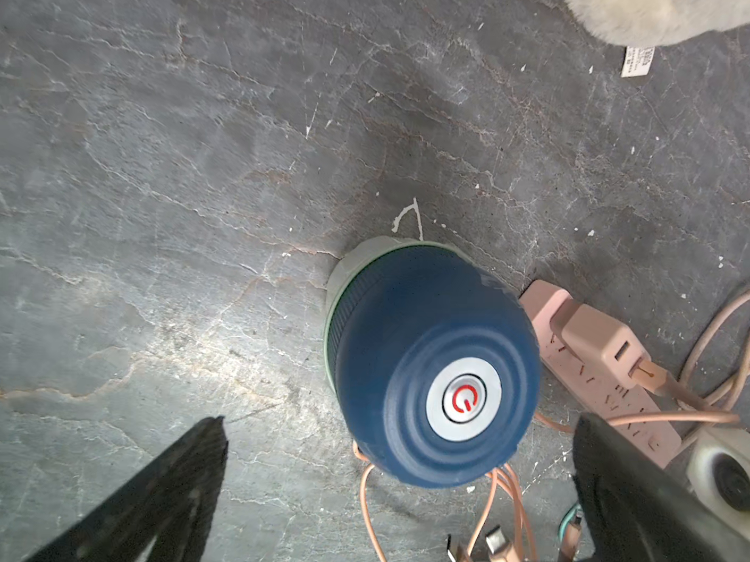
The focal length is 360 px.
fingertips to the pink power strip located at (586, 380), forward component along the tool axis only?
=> Roughly 13.6 cm ahead of the tips.
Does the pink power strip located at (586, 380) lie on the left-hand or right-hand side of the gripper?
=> Hmm, right.
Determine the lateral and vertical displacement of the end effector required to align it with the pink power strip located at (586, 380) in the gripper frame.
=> It's 14.4 cm right and 12.6 cm down.
